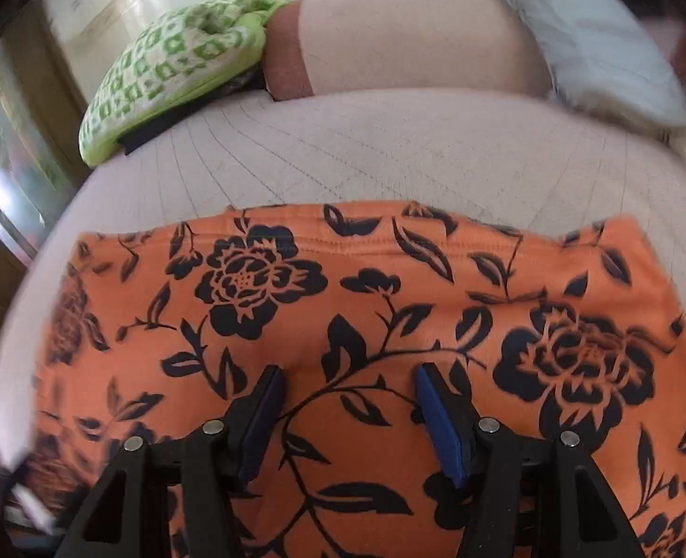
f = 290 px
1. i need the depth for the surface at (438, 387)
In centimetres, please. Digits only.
9
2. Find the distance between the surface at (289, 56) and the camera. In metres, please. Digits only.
0.42
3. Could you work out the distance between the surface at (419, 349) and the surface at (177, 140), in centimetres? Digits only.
51
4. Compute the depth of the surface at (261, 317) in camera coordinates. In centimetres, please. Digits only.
14
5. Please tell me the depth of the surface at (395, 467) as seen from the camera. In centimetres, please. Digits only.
9
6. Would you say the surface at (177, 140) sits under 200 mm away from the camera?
No.
